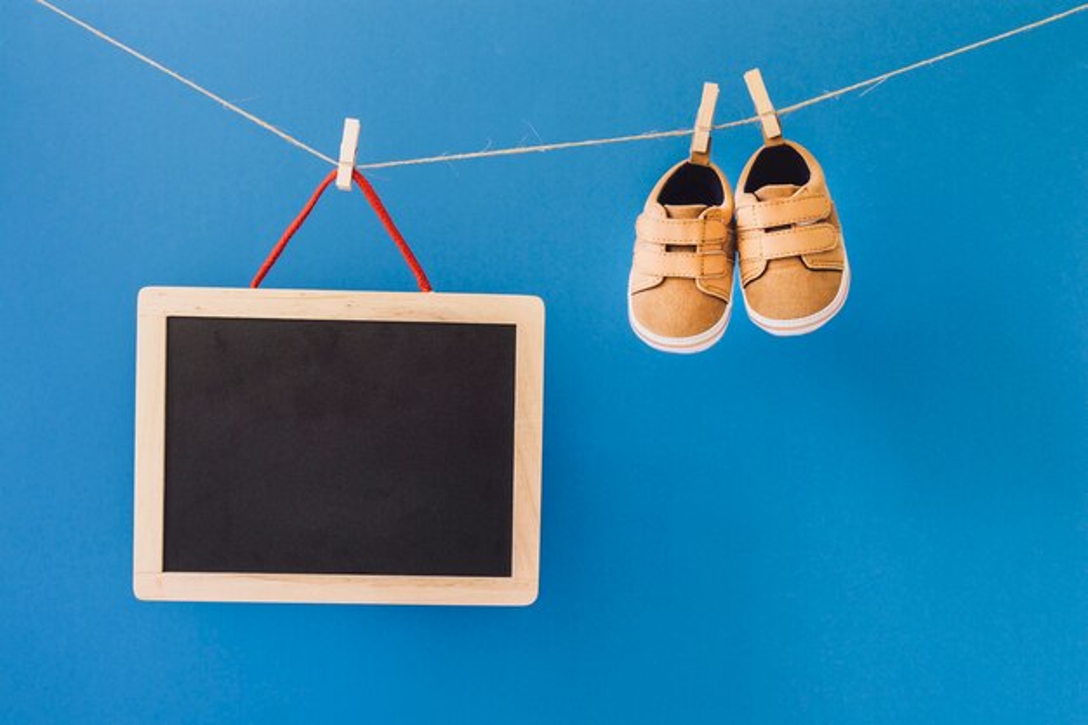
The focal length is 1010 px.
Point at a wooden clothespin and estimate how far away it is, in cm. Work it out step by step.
Pixel: (704, 126)
Opposite edges: (699, 164), (711, 84)
Span in the image = √((711 - 699)² + (164 - 84)²) = 81 px
Physical span ≈ 4.7 cm
Depth = focal length × physical span / span in the image = 1010 × 4.7 / 81 = 58.6 cm
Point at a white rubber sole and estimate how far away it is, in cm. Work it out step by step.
Pixel: (803, 320)
Opposite edges: (756, 325), (849, 294)
Span in the image = √((849 - 756)² + (325 - 294)²) = 98 px
Physical span ≈ 5.6 cm
Depth = focal length × physical span / span in the image = 1010 × 5.6 / 98 = 57.7 cm
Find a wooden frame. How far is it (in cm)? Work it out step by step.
Pixel: (334, 583)
Opposite edges: (136, 444), (539, 451)
Span in the image = √((539 - 136)² + (451 - 444)²) = 403 px
Physical span ≈ 23.0 cm
Depth = focal length × physical span / span in the image = 1010 × 23.0 / 403 = 57.6 cm
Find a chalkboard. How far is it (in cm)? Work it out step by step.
Pixel: (338, 445)
Opposite edges: (139, 442), (536, 449)
Span in the image = √((536 - 139)² + (449 - 442)²) = 397 px
Physical span ≈ 22.9 cm
Depth = focal length × physical span / span in the image = 1010 × 22.9 / 397 = 58.3 cm
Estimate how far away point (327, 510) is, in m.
0.588
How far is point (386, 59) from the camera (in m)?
0.682
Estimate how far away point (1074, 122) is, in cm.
67.7
